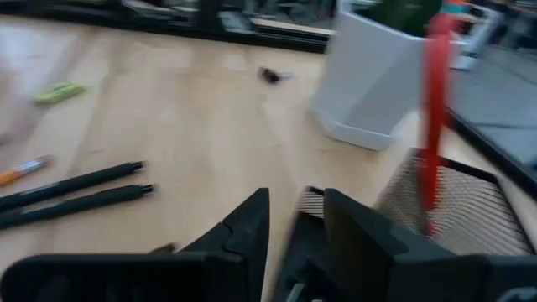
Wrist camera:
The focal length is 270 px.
For alignment with the small yellow-green eraser, would you move the gripper left or right? Answer in a sentence.
=> The answer is left.
Which way is the black pen near [19, 200] from the fingertips, left or right, and how far, in centimetres? Tell me briefly.
=> Roughly 18.5 centimetres to the left.
Would the gripper still be short of the small yellow-green eraser after advancing 30 centimetres in the direction it points?
=> no
